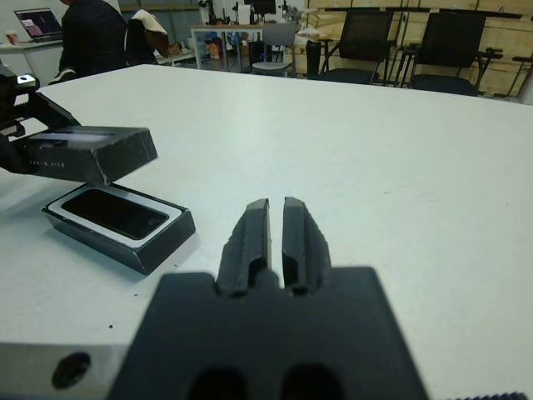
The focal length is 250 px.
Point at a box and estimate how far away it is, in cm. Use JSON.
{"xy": [158, 242], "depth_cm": 16.3}
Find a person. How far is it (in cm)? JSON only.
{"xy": [91, 37], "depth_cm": 139.6}
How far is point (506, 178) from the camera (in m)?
0.247
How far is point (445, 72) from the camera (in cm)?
218.1
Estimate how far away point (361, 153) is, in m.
0.292
